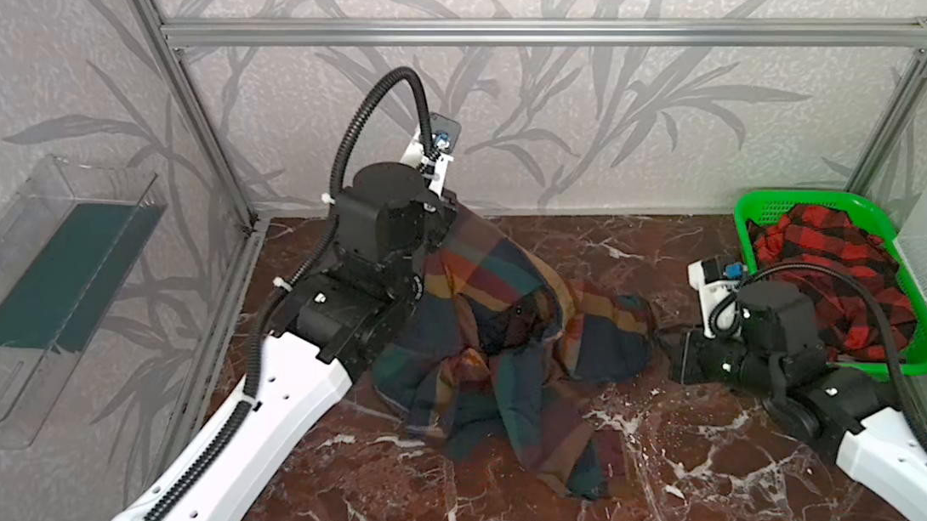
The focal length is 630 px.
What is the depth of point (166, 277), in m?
1.030
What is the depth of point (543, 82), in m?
1.071
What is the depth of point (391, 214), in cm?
49.4
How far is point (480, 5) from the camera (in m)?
0.962
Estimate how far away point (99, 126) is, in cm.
87.1
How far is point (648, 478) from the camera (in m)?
0.910
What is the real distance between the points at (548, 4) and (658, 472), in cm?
72.5
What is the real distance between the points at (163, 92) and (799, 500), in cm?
115.9
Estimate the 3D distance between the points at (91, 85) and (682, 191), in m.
1.003
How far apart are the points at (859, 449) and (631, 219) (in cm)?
76.0
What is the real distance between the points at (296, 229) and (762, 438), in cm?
92.2
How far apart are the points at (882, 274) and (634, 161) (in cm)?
46.9
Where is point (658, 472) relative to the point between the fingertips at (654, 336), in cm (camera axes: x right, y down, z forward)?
2.9, 21.0, 10.4
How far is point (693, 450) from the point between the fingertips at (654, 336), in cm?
24.6
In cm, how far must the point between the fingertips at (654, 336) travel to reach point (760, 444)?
29.2
